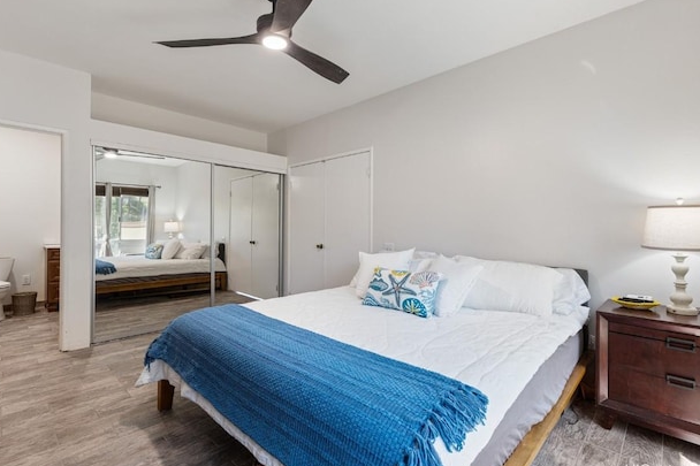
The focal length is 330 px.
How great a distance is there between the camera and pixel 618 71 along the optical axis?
221 centimetres

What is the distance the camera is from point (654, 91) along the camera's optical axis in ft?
6.86

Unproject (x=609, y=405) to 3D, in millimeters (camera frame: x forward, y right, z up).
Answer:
(1874, 1465, -974)

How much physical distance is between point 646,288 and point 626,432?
877 millimetres

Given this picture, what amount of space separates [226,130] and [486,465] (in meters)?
4.88

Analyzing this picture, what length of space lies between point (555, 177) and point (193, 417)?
2.99 m

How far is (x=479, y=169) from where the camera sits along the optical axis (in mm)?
2887

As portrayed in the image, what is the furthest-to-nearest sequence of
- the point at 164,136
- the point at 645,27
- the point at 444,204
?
1. the point at 164,136
2. the point at 444,204
3. the point at 645,27

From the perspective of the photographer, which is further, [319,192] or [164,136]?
[319,192]

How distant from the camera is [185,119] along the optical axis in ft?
14.5

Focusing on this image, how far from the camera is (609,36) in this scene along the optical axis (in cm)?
224

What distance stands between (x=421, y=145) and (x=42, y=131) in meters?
3.51

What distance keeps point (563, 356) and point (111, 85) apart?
4.59 meters

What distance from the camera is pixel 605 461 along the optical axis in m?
1.67

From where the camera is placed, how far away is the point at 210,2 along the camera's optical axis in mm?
2178

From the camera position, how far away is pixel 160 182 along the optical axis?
150 inches

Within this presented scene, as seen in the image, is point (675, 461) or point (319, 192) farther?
point (319, 192)

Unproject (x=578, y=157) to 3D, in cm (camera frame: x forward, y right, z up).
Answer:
(238, 164, 55)

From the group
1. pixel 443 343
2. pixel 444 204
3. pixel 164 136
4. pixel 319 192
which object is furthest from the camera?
pixel 319 192

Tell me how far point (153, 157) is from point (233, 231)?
51.2 inches

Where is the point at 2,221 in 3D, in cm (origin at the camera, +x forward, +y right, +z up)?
(430, -448, 15)

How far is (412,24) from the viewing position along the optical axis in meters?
2.37

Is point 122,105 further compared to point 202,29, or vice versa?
point 122,105
